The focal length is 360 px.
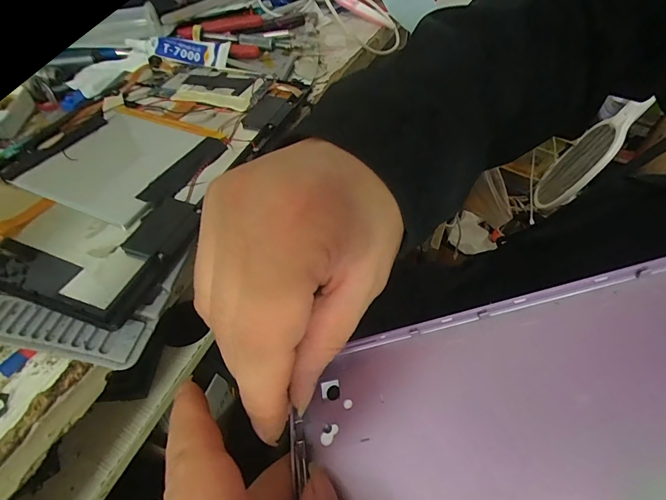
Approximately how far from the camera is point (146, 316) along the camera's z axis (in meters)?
0.182

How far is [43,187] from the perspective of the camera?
222mm

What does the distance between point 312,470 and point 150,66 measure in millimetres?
343

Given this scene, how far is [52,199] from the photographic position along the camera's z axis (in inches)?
8.52

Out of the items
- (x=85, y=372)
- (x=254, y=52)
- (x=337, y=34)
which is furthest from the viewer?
(x=337, y=34)

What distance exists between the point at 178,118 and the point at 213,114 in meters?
0.026

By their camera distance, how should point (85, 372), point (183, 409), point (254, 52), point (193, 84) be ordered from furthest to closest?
1. point (254, 52)
2. point (193, 84)
3. point (85, 372)
4. point (183, 409)

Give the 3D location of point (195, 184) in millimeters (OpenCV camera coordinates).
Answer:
(-84, -40, 223)

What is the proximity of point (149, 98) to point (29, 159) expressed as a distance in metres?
0.096

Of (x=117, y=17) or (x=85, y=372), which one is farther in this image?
(x=117, y=17)

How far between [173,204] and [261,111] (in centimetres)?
10.9

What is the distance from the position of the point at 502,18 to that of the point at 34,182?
12.04 inches

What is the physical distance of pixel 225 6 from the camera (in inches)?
15.81

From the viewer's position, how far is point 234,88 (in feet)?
0.972

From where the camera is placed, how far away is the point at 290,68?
355 mm

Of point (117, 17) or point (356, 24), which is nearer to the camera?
point (117, 17)

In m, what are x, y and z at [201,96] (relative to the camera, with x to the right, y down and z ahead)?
(-0.103, -0.119, 0.284)

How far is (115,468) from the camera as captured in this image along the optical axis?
0.320 metres

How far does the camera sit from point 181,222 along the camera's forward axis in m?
0.201

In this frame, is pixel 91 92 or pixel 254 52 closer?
pixel 91 92

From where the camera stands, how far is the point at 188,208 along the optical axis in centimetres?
20.7

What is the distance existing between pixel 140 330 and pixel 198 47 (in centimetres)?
29.6

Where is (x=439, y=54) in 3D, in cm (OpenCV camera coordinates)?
(6.7, -12.3, 23.0)
